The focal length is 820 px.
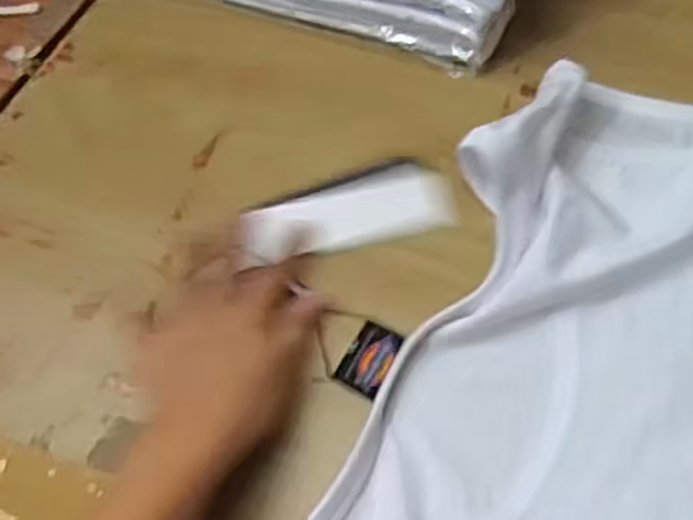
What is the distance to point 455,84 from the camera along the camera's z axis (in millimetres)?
538

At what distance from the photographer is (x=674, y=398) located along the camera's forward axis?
1.349 feet

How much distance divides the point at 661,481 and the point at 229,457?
0.694 feet

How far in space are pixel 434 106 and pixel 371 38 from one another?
0.226ft

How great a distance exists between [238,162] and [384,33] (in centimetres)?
12.7

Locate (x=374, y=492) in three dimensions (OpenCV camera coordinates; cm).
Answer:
(1.7, 11.4, 42.5)

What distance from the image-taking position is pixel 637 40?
0.526 meters

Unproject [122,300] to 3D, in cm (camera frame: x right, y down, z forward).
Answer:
(-12.2, 2.1, 51.6)

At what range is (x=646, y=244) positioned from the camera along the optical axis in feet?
1.449

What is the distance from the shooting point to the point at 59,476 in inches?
18.89

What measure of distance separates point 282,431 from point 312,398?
0.85 inches

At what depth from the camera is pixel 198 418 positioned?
42.7 centimetres

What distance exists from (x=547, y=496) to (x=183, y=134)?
32.4cm

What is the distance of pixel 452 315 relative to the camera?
1.477ft

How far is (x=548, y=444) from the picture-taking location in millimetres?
419

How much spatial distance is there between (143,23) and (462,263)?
301 mm

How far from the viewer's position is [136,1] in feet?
2.080

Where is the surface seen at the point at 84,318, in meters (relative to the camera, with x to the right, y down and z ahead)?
(-0.141, 0.031, 0.516)
